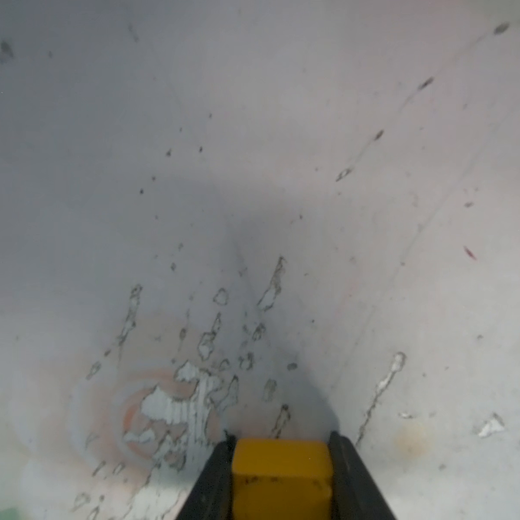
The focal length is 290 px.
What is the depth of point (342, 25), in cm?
7.7
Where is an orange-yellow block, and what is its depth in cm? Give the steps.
Pixel: (282, 472)
Edges: (232, 479), (332, 479)
Size in the image = 332 − 232 = 100 px
True size ≈ 2.7 cm
Distance from the camera = focal length × true size ÷ size in the image = 290 × 2.7 ÷ 100 = 7.8 cm
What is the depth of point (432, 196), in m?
0.083
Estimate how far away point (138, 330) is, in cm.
9.1
